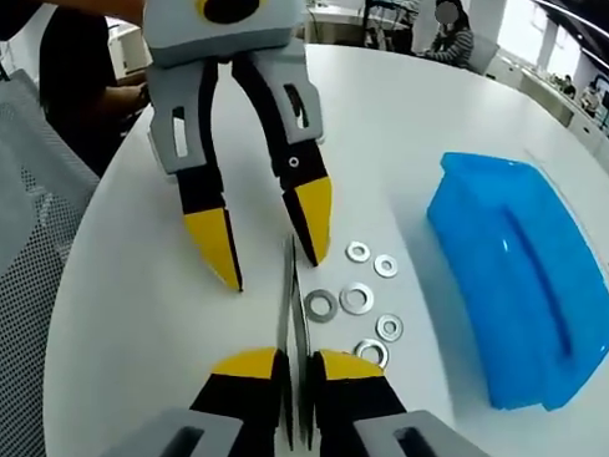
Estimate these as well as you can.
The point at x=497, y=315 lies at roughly 11.0cm from the camera.
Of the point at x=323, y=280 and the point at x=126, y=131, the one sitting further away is the point at x=126, y=131.
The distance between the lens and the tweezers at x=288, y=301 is 13.9cm.
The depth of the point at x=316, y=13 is 149.3cm.
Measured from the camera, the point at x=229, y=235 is 13.0cm away.
